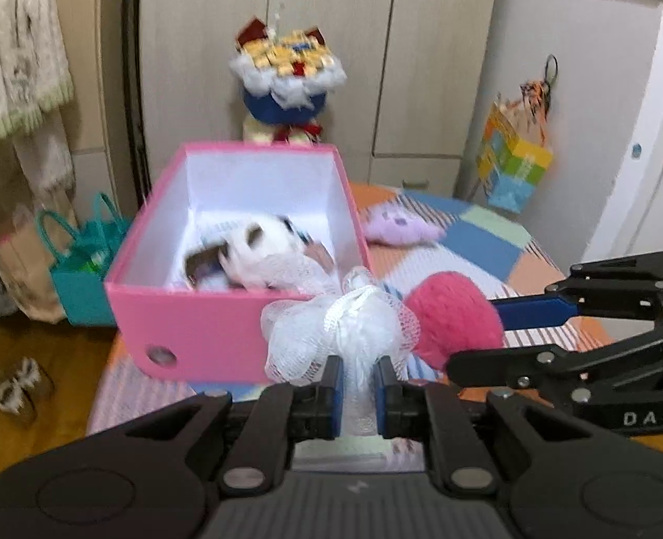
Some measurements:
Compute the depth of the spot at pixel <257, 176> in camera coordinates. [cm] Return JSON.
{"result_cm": 51.5}

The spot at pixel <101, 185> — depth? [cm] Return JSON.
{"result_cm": 116.9}

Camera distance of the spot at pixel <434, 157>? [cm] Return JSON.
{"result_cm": 129.8}

